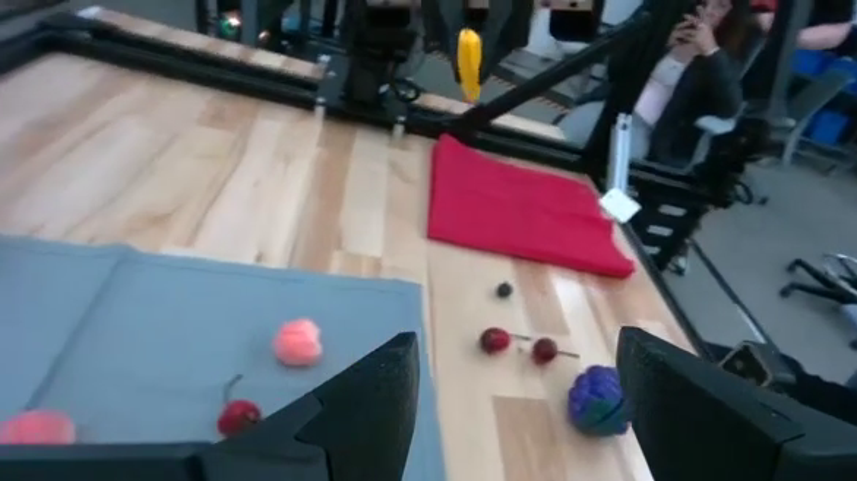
If the end effector travels 28 cm straight along where it's pointed, does it stop short of the red toy fruit located at (242, 414)?
[A] No
[B] Yes
A
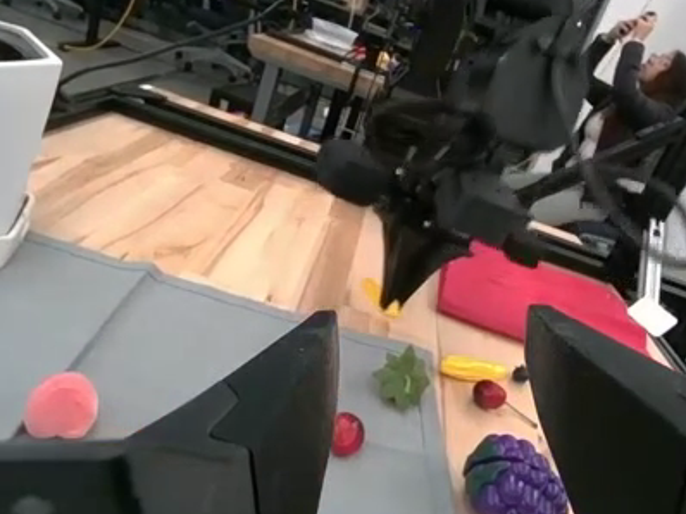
If the end effector travels 20 cm straight along where it's pointed, does it stop short of the red toy fruit located at (347, 442)?
[A] No
[B] Yes
A
